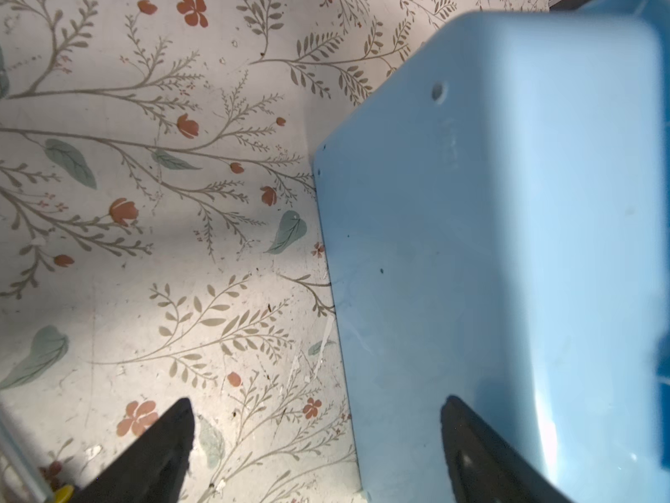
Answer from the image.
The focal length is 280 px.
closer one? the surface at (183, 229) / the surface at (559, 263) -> surface at (559, 263)
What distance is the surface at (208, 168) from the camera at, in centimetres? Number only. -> 15.4
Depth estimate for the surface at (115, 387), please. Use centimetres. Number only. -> 12.6
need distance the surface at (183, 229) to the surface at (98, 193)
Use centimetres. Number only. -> 3.9
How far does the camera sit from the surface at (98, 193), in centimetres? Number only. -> 12.3
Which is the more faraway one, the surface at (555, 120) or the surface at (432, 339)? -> surface at (432, 339)
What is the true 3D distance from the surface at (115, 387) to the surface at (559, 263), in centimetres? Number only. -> 18.0
